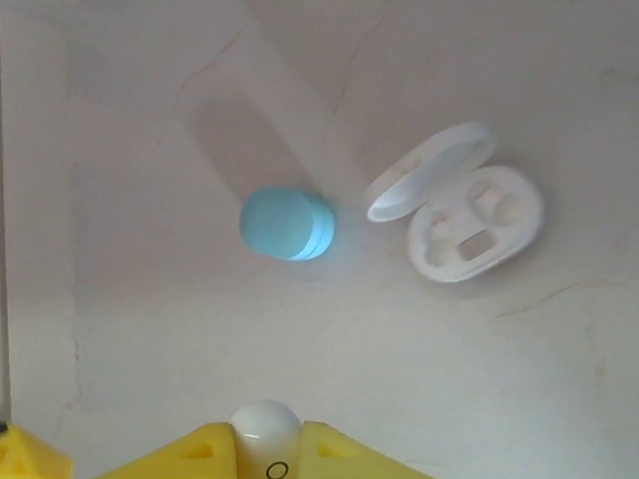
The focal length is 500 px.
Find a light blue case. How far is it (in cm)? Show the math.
Position in the image: (290, 224)
Opposite edges: (282, 259), (293, 188)
Span in pixels = sqrt((293 - 282)^2 + (259 - 188)^2) = 72 px
True span: about 4.0 cm
Distance = focal length * true span / span in pixels = 500 * 4.0 / 72 = 27.8 cm
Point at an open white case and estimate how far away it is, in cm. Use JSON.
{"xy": [467, 212], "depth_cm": 21.8}
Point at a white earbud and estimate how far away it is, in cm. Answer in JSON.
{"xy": [267, 464], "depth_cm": 8.7}
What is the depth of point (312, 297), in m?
0.302
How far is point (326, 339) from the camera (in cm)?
29.4
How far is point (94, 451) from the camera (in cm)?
49.3
